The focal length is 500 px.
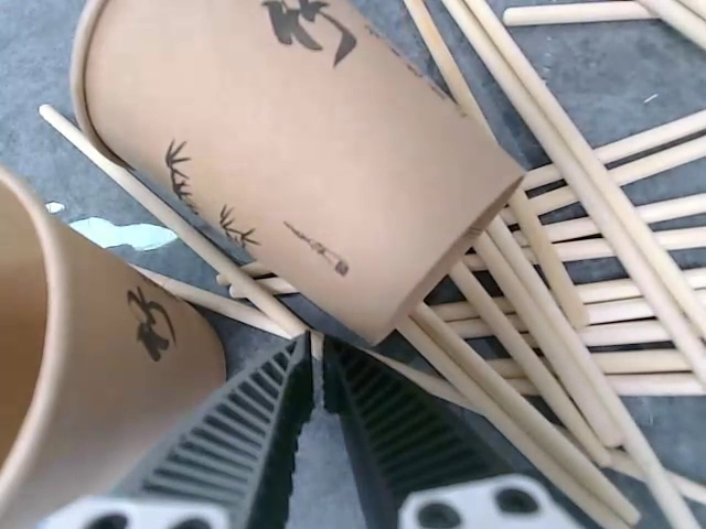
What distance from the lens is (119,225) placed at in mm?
170

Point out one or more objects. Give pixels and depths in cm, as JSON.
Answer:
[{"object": "upright paper cup", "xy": [78, 374], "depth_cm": 8.5}, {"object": "tipped-over paper cup", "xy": [299, 166], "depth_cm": 10.3}]

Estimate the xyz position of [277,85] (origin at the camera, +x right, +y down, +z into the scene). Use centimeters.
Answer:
(-1.5, -3.7, 10.2)

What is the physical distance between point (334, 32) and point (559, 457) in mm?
117

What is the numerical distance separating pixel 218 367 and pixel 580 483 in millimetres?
104

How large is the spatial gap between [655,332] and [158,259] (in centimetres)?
15.2

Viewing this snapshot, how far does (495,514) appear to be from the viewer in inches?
2.76

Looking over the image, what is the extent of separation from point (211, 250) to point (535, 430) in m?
0.11

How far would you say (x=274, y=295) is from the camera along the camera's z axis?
0.511 ft

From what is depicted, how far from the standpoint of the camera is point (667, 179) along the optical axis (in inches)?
5.60

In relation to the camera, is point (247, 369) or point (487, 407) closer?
point (247, 369)

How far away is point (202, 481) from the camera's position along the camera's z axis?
8.0 centimetres

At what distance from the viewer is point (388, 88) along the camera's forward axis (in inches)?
4.05

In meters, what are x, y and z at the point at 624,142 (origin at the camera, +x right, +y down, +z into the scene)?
(0.078, -0.035, 0.143)

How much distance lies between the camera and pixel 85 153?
174mm

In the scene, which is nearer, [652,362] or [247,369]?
[247,369]

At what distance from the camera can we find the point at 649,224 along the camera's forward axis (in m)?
0.14

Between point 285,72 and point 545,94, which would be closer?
point 285,72
